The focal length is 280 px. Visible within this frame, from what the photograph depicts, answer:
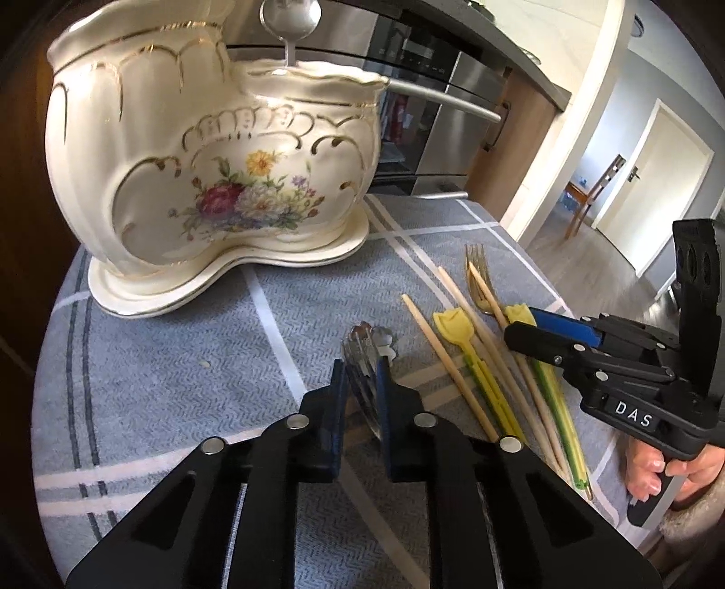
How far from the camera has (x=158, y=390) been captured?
0.336 ft

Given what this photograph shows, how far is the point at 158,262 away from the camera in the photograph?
0.099 m

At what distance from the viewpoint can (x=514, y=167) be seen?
30.07 inches

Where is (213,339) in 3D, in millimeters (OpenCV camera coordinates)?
(-77, 20, 129)

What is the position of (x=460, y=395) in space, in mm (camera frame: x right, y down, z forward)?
(54, 53, 141)

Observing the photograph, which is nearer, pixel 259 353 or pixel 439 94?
pixel 259 353

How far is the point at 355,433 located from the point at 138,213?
0.128 metres

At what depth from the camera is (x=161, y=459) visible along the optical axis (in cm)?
8.3

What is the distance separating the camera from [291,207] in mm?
119

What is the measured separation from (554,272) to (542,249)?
22.1cm

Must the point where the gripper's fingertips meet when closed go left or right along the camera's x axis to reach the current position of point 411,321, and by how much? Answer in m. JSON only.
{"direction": "right", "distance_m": 0.030}

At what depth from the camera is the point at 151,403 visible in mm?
97

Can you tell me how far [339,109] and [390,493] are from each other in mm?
165

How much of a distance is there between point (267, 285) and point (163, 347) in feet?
0.234

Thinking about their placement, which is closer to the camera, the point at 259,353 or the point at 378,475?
the point at 378,475

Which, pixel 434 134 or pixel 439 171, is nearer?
pixel 434 134

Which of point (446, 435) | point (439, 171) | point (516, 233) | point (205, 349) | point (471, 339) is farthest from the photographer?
point (516, 233)

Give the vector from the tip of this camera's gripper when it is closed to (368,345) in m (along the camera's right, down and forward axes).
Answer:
(0.003, -0.013, 0.003)

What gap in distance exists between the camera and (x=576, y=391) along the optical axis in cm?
16.0

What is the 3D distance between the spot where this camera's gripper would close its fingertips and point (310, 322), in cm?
4.1

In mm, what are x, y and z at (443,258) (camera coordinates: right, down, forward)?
(66, -34, 219)

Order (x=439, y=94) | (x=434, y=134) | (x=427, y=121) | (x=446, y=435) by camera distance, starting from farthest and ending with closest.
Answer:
(x=434, y=134), (x=427, y=121), (x=439, y=94), (x=446, y=435)

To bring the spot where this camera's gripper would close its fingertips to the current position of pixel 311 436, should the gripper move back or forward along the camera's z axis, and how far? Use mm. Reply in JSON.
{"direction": "back", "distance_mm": 57}

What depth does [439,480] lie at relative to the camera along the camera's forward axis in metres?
0.053

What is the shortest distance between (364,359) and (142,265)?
0.112 m

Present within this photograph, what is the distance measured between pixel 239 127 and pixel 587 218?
3761 mm

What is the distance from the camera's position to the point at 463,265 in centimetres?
21.8
